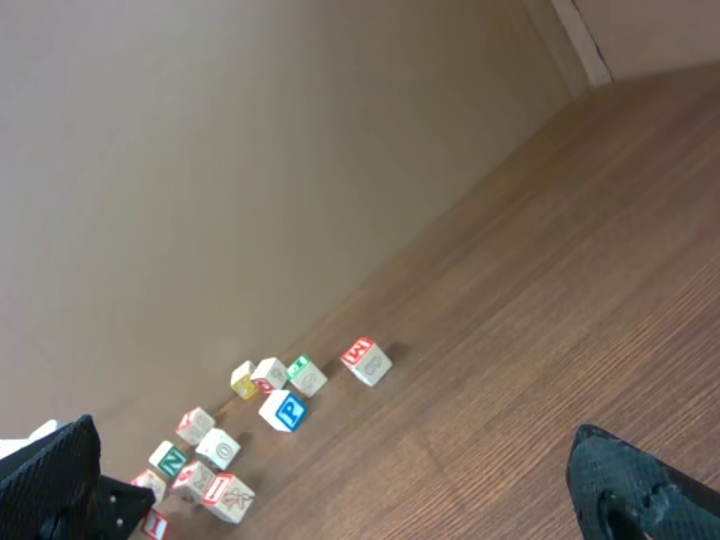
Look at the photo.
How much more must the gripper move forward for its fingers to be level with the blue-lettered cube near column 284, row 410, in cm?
about 31.4 centimeters
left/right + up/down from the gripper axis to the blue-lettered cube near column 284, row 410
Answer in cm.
left by 5.2 centimeters / down by 26.1 centimeters
